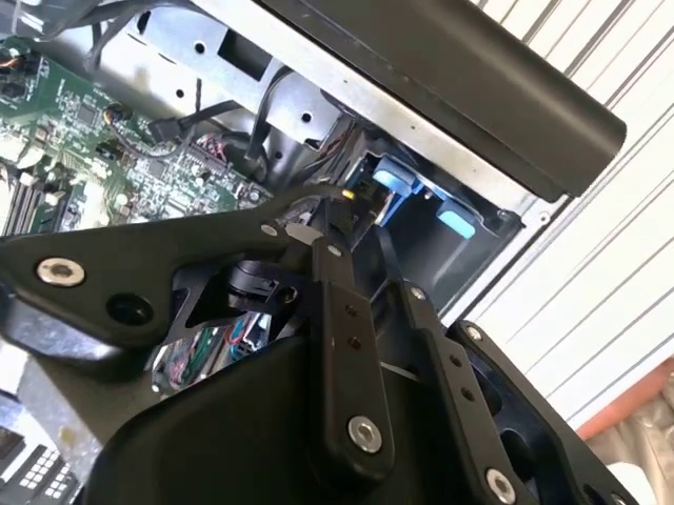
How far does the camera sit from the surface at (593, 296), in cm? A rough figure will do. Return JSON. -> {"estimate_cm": 36}
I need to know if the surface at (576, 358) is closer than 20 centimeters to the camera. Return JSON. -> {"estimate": false}
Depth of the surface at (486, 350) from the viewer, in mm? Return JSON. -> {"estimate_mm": 109}
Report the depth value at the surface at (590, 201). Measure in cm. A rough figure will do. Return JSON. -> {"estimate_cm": 33}
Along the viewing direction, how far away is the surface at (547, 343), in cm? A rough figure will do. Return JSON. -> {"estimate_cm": 38}
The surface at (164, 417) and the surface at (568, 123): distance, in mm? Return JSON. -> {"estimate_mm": 148}
